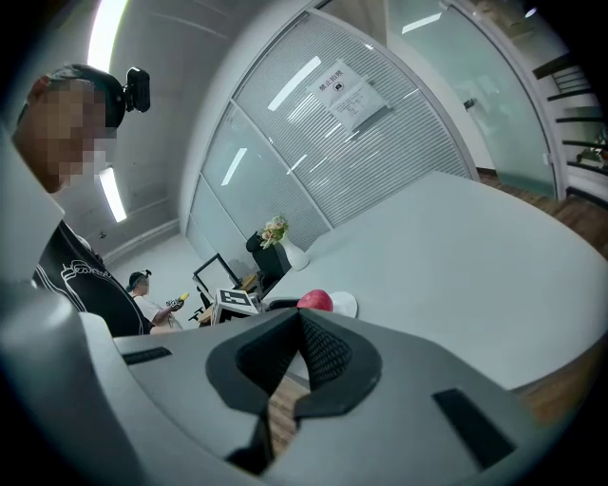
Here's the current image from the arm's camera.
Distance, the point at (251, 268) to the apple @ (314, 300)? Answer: 2084 mm
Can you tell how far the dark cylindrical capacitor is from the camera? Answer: dark cylindrical capacitor not visible
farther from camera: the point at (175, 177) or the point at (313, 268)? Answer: the point at (175, 177)
